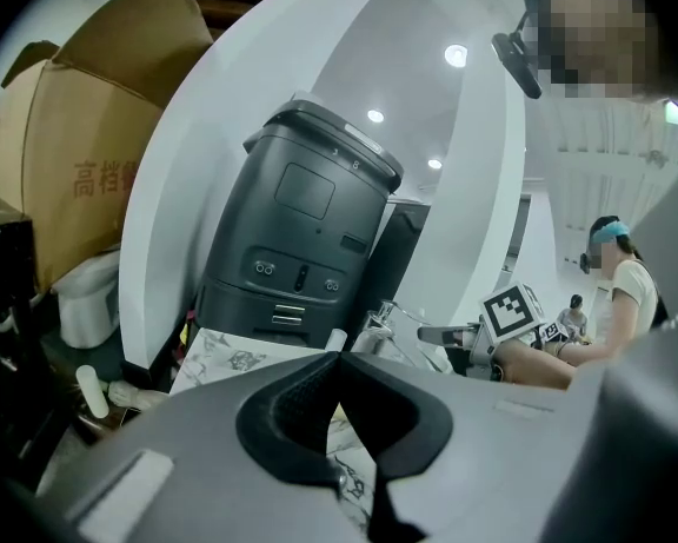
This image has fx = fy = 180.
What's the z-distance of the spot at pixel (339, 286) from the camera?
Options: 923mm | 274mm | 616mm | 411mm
616mm
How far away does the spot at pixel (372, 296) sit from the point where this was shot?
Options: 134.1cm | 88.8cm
88.8cm
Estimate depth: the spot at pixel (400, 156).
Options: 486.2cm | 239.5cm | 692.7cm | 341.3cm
486.2cm
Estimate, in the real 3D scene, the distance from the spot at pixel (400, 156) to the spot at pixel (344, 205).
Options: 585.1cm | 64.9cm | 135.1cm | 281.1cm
585.1cm
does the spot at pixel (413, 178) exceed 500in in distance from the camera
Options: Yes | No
No
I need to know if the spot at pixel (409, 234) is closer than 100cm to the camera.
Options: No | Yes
Yes
